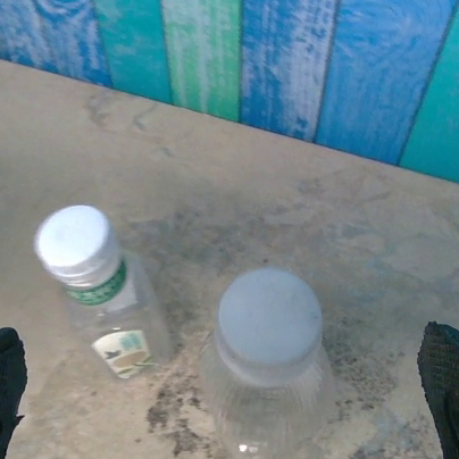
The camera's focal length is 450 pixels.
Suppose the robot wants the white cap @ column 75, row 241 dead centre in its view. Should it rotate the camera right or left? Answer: Left
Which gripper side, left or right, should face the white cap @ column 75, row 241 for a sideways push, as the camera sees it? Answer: Left
